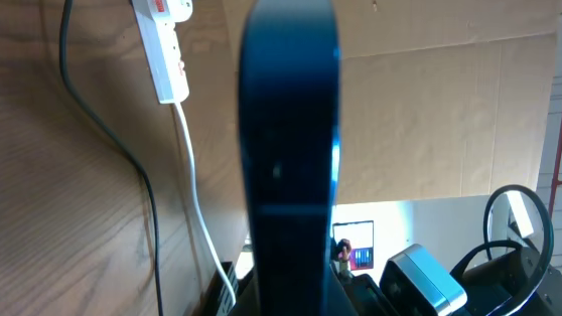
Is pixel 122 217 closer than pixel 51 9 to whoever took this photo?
No

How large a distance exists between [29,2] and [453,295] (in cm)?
36.4

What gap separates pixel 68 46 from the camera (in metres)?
0.306

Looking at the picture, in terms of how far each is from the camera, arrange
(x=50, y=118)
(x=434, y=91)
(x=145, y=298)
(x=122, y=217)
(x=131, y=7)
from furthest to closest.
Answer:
(x=434, y=91) → (x=131, y=7) → (x=145, y=298) → (x=122, y=217) → (x=50, y=118)

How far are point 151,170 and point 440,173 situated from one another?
2.510 feet

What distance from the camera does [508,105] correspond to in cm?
80.3

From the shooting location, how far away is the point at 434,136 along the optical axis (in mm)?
853

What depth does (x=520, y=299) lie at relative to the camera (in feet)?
0.693

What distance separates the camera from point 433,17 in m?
0.765

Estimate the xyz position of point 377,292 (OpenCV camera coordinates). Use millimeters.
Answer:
(64, 89, 211)

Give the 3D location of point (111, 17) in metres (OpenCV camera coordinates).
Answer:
(-0.187, -0.155, 0.371)

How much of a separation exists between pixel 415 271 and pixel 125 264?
303 mm

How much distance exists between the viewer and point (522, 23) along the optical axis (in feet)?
2.441

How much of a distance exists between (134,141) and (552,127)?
3833 mm

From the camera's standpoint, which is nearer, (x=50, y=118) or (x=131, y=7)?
(x=50, y=118)

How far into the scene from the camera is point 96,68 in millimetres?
338

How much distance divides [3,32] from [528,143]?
103.6cm

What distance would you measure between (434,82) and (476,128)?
0.172 m

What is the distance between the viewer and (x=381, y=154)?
891 mm

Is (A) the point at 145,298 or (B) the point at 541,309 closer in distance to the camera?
(B) the point at 541,309

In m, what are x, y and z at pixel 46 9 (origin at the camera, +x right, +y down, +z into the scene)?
(-0.196, -0.124, 0.285)

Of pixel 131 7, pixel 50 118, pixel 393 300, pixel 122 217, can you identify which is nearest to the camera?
pixel 393 300

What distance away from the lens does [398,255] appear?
185mm
